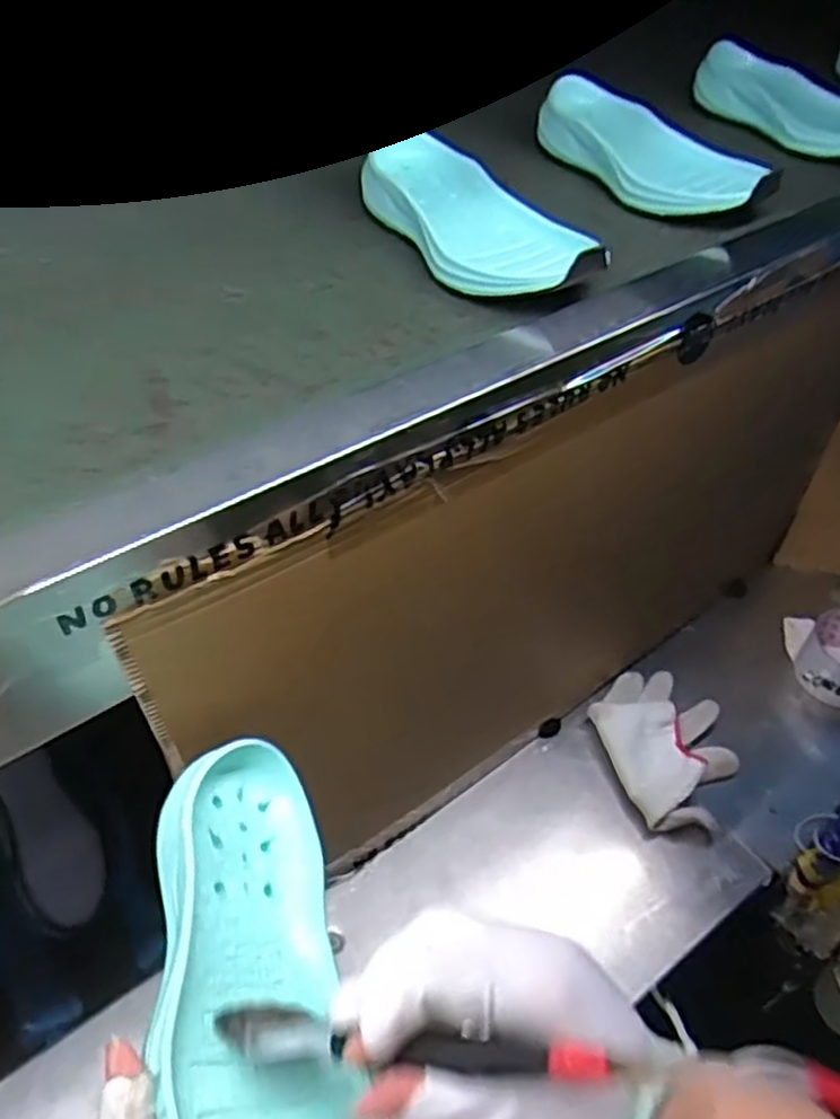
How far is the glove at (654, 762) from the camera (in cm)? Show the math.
Opposite edges: (663, 671), (663, 833)
Physical size ≈ 14.7 cm
Size in pixels = 833 − 671 = 162 px
Focal length ≈ 800 px
Distance from the camera = focal length × physical size ÷ size in pixels = 800 × 14.7 ÷ 162 = 72.6 cm
